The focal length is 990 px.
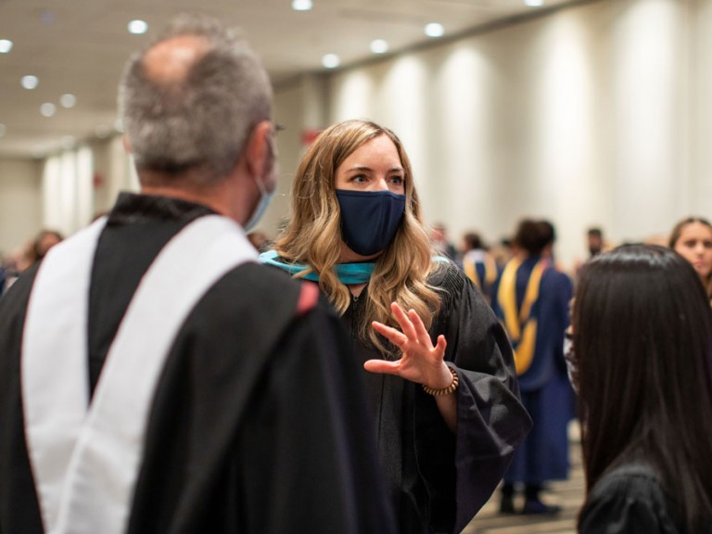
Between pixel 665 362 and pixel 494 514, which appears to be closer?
pixel 665 362

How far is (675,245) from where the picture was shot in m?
5.10

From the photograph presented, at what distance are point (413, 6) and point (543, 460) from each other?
7.96 meters

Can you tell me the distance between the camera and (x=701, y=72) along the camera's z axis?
11258 millimetres

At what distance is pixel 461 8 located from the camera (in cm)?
1326

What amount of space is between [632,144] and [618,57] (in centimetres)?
110

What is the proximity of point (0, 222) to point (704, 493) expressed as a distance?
34.4m

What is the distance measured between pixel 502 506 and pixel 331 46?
34.9ft

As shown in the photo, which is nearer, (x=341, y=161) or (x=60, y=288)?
(x=60, y=288)

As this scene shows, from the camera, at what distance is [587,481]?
67.6 inches

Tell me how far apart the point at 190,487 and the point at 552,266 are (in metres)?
6.08

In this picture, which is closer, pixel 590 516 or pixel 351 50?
pixel 590 516

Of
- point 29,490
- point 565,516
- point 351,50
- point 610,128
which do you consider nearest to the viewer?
point 29,490

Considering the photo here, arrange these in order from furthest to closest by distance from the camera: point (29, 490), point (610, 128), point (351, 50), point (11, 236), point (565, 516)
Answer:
point (11, 236) → point (351, 50) → point (610, 128) → point (565, 516) → point (29, 490)

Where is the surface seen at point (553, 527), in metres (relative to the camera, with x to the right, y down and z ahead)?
(1.25, 1.65, 6.25)

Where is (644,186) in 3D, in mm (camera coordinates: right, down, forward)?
(3353, -931, 11469)

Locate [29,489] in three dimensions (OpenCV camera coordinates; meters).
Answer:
(-0.49, 0.33, 1.47)

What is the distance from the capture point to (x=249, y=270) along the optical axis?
1.39 meters

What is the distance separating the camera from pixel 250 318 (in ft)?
4.39

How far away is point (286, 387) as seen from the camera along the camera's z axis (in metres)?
1.33

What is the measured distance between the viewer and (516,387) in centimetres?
257

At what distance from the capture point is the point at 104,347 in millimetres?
1432

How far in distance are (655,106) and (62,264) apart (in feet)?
35.3
